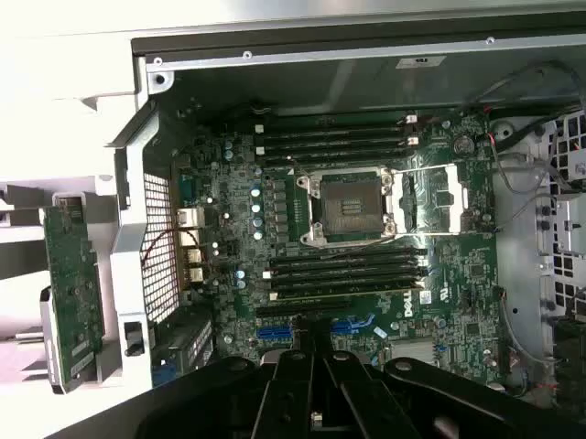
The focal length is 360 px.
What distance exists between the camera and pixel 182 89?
0.812ft

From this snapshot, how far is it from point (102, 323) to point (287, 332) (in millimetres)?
184

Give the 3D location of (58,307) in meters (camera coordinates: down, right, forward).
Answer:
(0.068, -0.191, 0.291)

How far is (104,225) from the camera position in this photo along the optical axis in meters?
0.36

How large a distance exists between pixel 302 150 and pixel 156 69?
17.3 cm

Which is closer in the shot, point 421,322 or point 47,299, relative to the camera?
point 47,299

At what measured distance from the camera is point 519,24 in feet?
0.68

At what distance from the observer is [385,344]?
35.7 centimetres

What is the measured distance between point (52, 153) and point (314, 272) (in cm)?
29.4

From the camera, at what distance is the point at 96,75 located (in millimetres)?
198

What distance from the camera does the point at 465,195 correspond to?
0.30 m

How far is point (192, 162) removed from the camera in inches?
13.71

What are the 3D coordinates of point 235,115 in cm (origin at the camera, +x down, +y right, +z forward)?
(-10.0, -5.2, 33.3)

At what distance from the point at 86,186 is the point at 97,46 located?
200 mm

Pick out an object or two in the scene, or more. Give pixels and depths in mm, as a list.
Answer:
- open processor socket (348,206): 351 mm
- gpu (71,283): 309 mm

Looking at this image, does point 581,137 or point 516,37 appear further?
point 581,137

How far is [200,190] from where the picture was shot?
34.8 cm

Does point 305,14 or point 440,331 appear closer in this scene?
point 305,14
